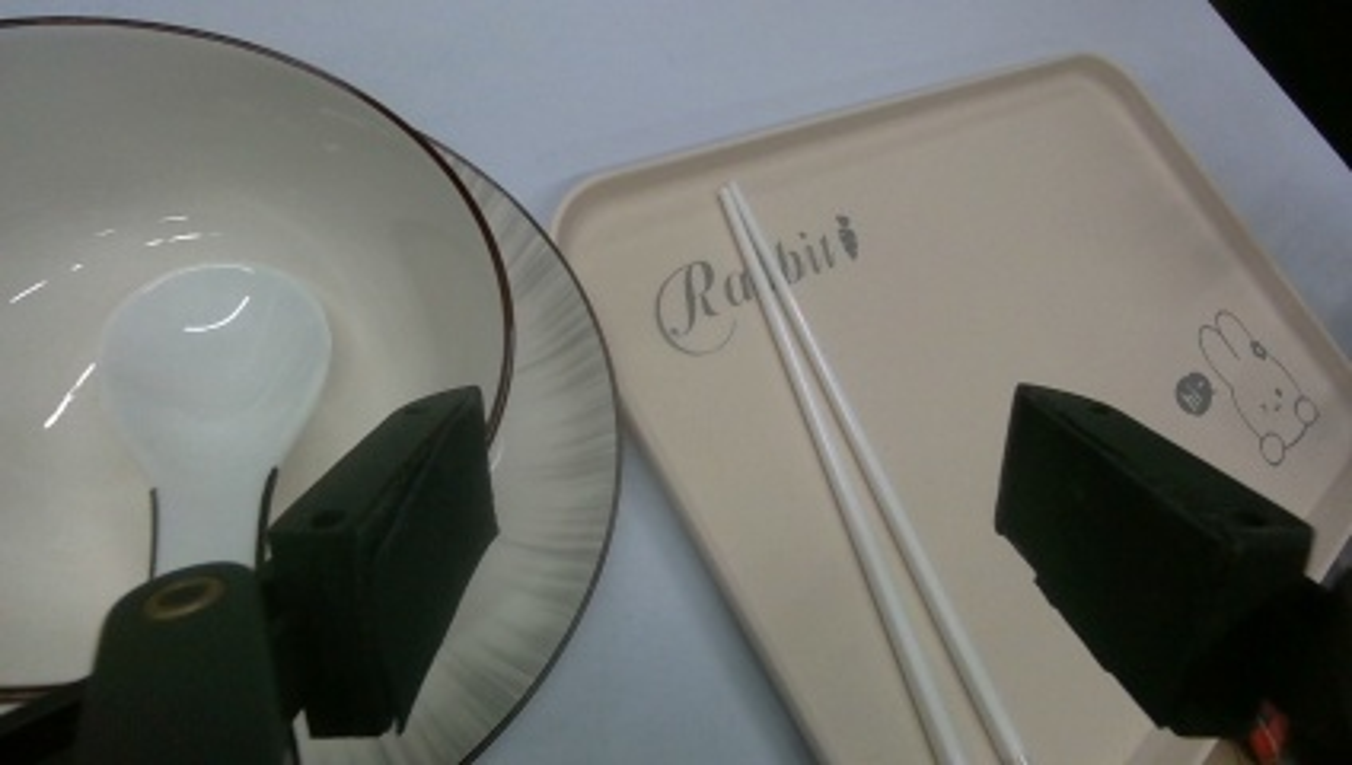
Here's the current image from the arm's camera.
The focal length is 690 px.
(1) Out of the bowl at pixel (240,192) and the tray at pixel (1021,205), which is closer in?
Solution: That would be the bowl.
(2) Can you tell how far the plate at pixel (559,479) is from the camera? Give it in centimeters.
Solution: That's 17.7 cm.
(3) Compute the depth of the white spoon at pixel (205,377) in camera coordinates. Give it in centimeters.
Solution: 17.2 cm, roughly.
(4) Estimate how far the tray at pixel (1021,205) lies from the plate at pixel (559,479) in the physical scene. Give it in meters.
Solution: Just about 0.266 m.
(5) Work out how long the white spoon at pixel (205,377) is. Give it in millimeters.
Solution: I'd put the white spoon at pixel (205,377) at 61 mm.
